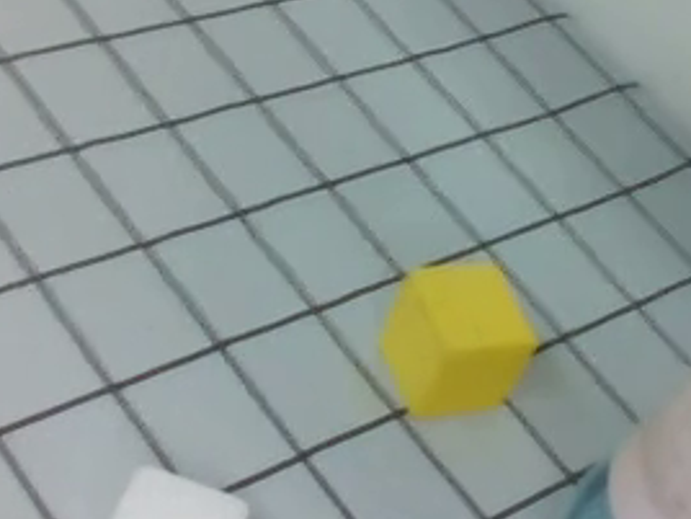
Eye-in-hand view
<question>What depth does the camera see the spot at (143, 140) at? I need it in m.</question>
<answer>Approximately 0.533 meters.</answer>
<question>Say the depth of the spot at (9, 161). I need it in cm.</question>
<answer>Approximately 51.0 centimeters.</answer>
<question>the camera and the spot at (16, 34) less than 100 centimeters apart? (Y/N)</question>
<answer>Y.</answer>
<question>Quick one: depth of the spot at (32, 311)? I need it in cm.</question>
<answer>Approximately 47.4 centimeters.</answer>
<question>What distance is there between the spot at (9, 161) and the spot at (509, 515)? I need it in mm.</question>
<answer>Approximately 196 millimeters.</answer>
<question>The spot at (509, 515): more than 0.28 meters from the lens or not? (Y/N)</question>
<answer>Y.</answer>
